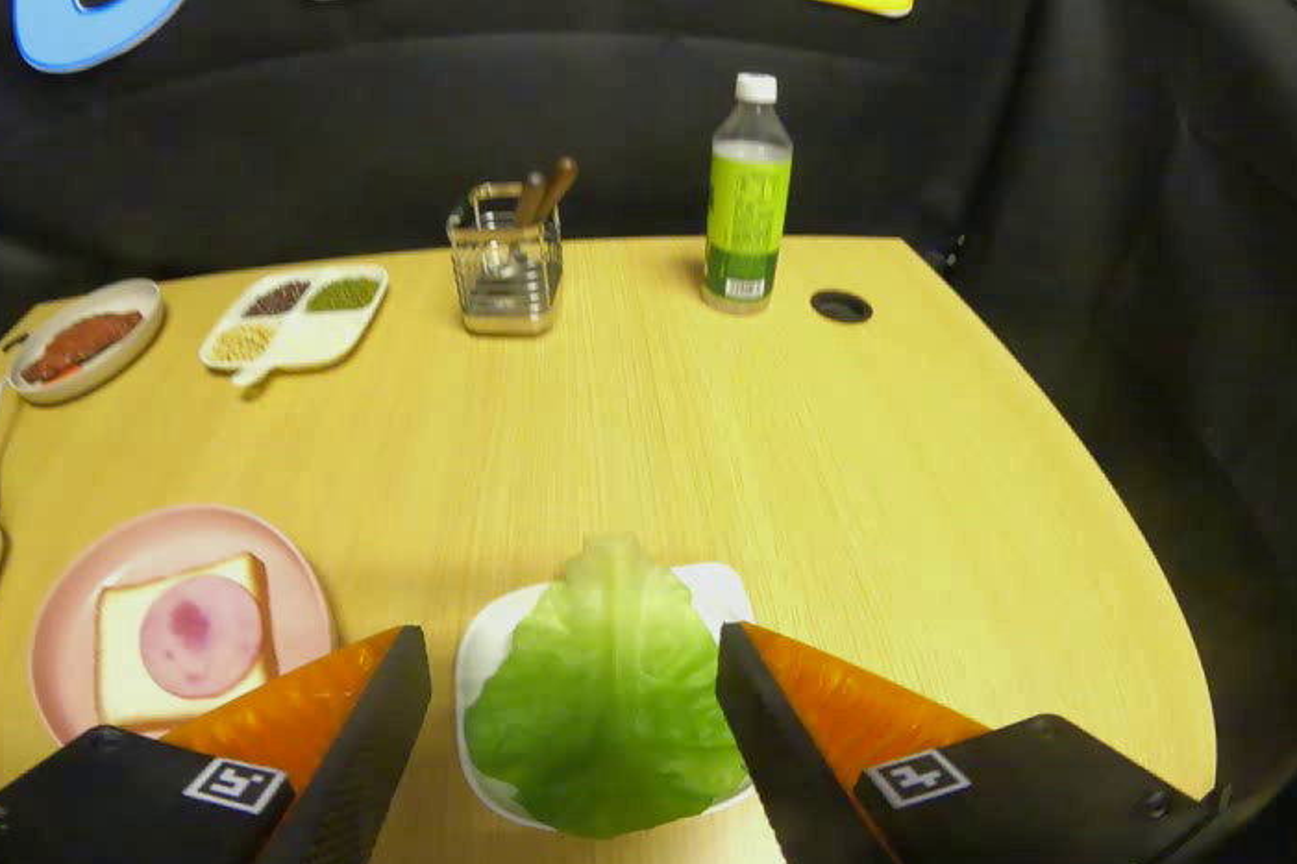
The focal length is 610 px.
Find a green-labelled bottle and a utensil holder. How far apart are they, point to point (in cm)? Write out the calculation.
Green-labelled bottle: pixel (748, 197), depth ≈ 41.3 cm
Utensil holder: pixel (507, 258), depth ≈ 44.4 cm
Gap in the image plane ≈ 18.4 cm
Depth gap = 44.4 - 41.3 = 3.1 cm
Distance = √(gap in the image plane² + depth gap²) = √(18.4² + 3.1²) = 18.7 cm
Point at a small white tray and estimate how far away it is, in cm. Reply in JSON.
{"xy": [485, 650], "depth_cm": 25.9}
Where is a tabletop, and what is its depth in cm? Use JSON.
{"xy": [678, 443], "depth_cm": 37.4}
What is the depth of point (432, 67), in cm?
53.2
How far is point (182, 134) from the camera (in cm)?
53.4
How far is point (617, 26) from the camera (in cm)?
52.1
